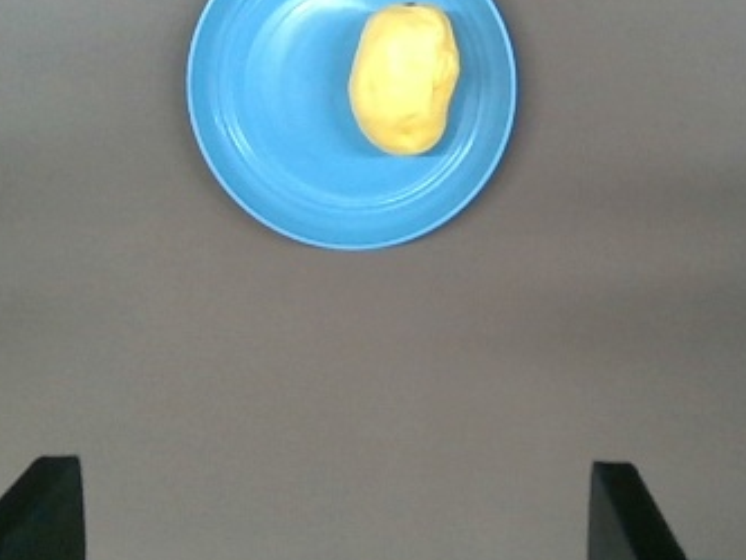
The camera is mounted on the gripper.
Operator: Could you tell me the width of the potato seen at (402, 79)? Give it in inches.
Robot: Just about 2.4 in.
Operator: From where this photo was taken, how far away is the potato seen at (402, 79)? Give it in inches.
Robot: Depth: 19.3 in.
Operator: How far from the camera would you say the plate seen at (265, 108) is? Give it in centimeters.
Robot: The plate seen at (265, 108) sits about 53.9 cm away.
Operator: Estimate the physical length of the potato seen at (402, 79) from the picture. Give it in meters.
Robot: I'd guess 0.087 m.
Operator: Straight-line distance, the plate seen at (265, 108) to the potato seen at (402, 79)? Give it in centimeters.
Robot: The distance is about 9.9 cm.
